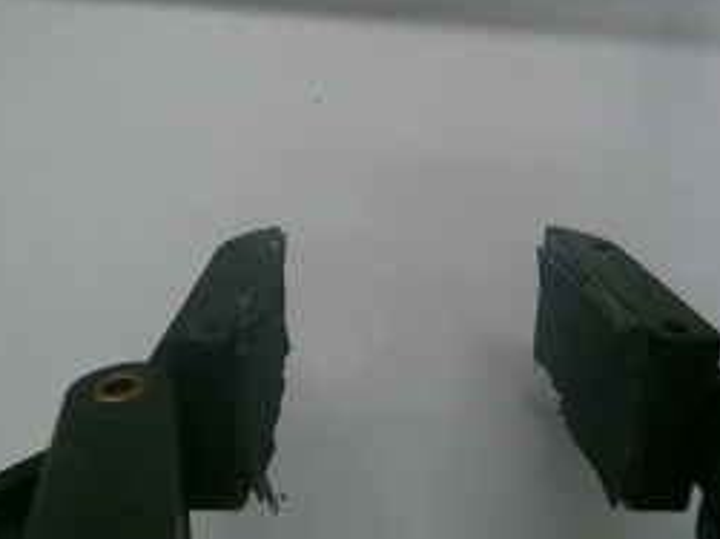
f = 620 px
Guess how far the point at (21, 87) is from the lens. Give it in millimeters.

Around 200 mm.

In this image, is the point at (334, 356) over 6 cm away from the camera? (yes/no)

Yes

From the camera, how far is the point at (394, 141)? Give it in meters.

0.158 m, roughly.

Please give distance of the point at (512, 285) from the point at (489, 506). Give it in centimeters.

4.4 cm or so.

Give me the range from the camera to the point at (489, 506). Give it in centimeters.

I'd estimate 10.8 cm.

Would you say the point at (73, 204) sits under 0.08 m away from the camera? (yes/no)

No

